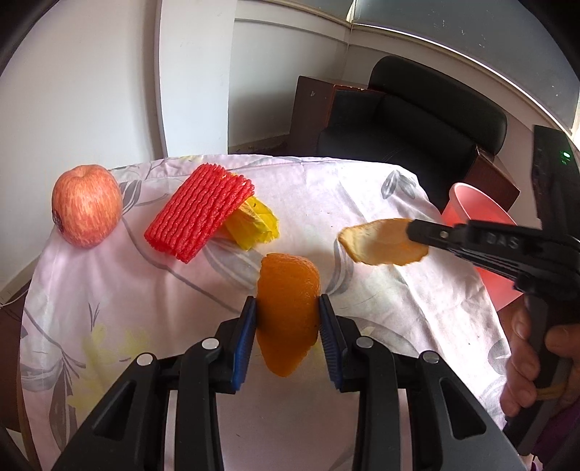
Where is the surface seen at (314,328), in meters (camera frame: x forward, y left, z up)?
(0.111, -0.014, -0.043)

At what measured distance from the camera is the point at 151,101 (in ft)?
1.933

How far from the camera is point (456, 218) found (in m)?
0.232

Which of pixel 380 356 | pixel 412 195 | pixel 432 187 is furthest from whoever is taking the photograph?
pixel 432 187

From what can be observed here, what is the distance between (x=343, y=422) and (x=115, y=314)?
17.8 cm

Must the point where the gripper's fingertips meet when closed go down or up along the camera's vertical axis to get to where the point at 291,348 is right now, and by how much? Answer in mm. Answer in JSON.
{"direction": "down", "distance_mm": 19}

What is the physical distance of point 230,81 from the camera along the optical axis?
859 millimetres

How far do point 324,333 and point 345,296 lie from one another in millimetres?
81

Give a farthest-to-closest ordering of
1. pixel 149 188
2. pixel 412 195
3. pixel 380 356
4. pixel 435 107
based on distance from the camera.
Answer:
pixel 435 107
pixel 412 195
pixel 149 188
pixel 380 356

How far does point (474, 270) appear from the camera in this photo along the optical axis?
0.192m

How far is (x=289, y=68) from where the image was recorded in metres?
0.991

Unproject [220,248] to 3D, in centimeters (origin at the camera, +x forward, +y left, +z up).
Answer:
(18.4, 5.7, -0.2)

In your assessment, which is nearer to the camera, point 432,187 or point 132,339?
point 132,339

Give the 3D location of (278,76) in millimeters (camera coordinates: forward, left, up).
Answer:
(998, 55, 963)

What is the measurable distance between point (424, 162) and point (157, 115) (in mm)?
1064

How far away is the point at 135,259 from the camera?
162 mm

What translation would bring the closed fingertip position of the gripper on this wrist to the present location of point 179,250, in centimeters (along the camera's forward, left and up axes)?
(1.1, 7.4, 3.2)

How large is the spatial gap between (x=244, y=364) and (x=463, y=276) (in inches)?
9.62

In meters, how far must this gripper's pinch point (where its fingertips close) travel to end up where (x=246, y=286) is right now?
0.047

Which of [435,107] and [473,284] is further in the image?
[435,107]

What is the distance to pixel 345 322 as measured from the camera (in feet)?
0.306

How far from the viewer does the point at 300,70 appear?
1.040 m

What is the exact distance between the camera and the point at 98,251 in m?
0.158

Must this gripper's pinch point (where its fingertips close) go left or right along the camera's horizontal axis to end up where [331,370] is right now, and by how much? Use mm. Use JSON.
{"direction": "right", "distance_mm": 18}

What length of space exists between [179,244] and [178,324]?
5.6 cm

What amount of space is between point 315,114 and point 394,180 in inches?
25.30

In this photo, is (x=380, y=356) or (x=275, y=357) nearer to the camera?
(x=380, y=356)
